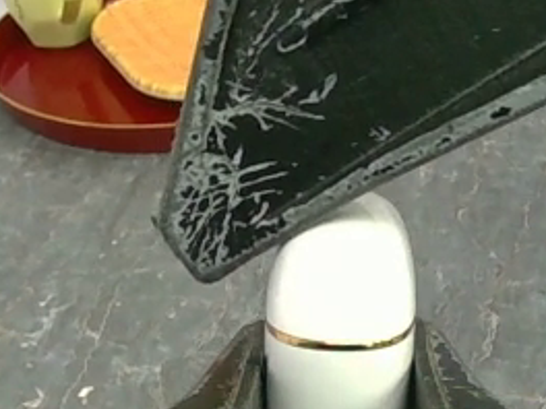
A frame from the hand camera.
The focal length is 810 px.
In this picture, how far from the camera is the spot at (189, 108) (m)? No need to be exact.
0.11

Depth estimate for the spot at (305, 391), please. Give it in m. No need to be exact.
0.11

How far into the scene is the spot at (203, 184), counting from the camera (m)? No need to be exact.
0.12

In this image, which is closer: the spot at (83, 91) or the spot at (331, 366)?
spot at (331, 366)

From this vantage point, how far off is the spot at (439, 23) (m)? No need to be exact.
0.11

